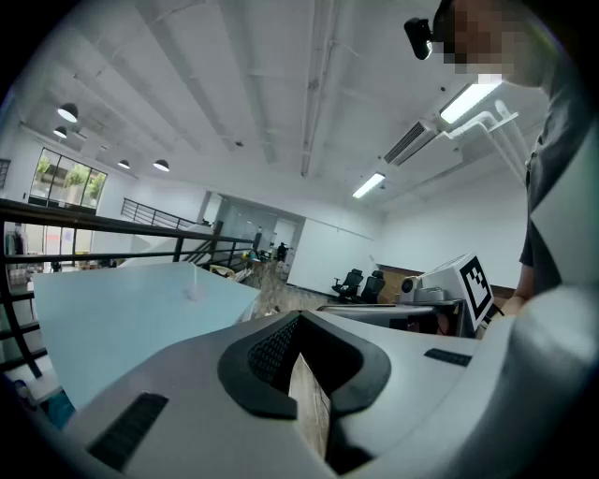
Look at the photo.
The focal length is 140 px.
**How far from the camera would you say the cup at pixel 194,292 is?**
0.65 m

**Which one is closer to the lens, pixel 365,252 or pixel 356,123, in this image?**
Pixel 356,123

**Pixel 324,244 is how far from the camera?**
4.28 m

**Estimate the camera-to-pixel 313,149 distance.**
2.86 m

